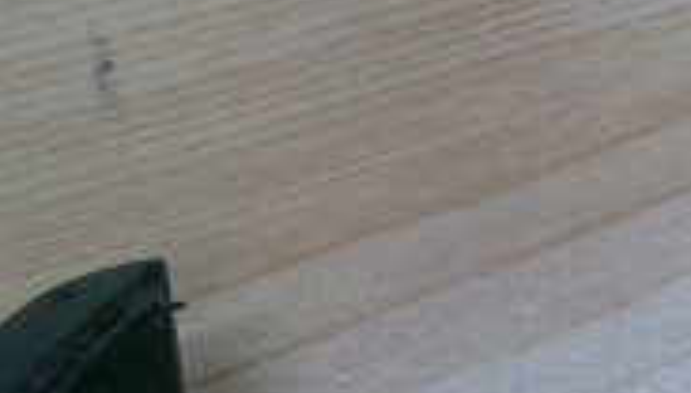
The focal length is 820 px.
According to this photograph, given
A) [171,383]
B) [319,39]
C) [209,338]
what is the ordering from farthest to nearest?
[319,39]
[209,338]
[171,383]

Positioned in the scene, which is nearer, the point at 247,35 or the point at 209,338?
the point at 209,338

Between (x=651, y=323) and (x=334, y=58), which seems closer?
(x=651, y=323)

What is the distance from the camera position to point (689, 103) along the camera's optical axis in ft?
0.363

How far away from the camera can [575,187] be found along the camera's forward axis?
0.108m

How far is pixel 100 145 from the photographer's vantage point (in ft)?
0.408

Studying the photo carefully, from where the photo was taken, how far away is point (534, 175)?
110 millimetres

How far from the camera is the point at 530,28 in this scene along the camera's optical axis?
12.2cm

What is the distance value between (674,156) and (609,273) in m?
0.020

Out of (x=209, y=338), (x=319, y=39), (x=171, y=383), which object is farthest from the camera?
(x=319, y=39)

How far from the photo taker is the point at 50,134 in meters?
0.127

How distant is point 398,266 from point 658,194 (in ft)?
0.118

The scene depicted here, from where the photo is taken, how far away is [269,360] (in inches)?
4.08

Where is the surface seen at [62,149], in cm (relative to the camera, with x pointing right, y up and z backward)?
(-3.9, 0.6, -12.5)

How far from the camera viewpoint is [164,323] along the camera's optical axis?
84 mm

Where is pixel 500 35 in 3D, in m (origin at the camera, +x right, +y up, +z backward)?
(0.023, 0.024, -0.122)

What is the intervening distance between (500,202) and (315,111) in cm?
3.0

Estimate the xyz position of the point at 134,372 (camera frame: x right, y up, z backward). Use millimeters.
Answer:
(-19, -16, -79)

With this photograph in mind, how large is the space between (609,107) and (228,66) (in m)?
0.056

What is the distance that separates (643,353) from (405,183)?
0.039m

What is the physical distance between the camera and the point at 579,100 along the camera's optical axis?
0.375ft

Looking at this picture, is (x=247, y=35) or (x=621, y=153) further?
(x=247, y=35)

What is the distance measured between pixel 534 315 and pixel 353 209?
28mm
